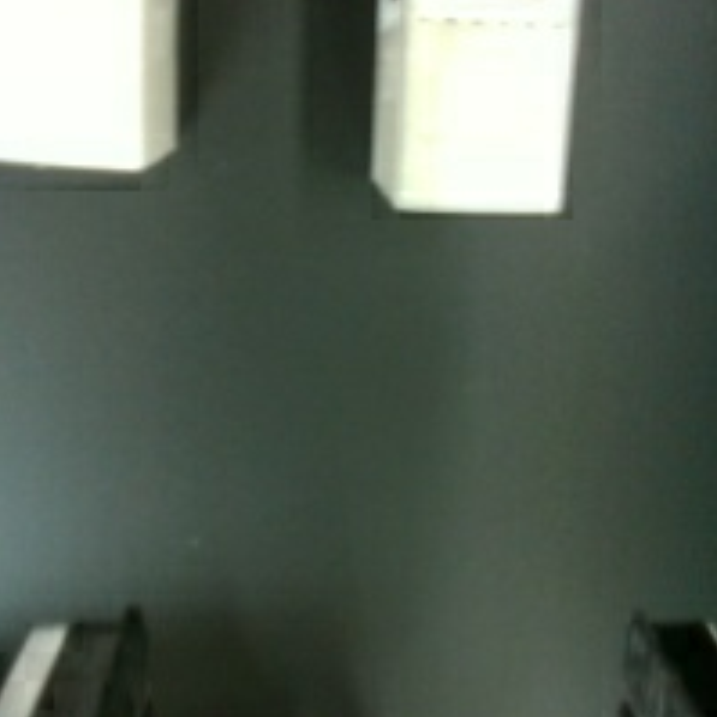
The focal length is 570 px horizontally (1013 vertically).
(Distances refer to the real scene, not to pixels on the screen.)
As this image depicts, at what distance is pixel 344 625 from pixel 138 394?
0.060 metres

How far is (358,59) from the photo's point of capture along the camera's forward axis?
127 mm

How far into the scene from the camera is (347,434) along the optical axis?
139mm

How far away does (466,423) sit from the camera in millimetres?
143

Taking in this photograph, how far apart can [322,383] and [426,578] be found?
0.040 metres

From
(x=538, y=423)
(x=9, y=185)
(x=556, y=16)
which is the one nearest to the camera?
(x=556, y=16)

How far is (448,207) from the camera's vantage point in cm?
10.3

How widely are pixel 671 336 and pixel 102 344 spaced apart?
139mm

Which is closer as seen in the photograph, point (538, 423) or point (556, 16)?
point (556, 16)

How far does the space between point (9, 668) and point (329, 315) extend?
91 millimetres

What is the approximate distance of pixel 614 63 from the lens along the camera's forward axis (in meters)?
0.134

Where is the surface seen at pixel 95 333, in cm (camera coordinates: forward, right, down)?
(12.8, -6.0, -0.3)

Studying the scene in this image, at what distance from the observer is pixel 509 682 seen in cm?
15.5

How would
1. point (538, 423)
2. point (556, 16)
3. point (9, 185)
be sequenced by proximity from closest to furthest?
point (556, 16) → point (9, 185) → point (538, 423)

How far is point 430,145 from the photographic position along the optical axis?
10.1 cm

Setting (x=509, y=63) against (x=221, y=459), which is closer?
(x=509, y=63)

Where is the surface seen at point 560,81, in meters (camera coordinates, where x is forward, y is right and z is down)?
(0.102, 0.036, -0.028)

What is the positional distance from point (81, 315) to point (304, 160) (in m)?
0.054

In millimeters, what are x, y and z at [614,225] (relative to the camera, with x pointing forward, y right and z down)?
(140, 62, -18)

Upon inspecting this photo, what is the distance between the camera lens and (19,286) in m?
0.125

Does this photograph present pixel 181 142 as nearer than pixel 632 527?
Yes

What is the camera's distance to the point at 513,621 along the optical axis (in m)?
0.152

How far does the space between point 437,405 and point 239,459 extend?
4.9 cm
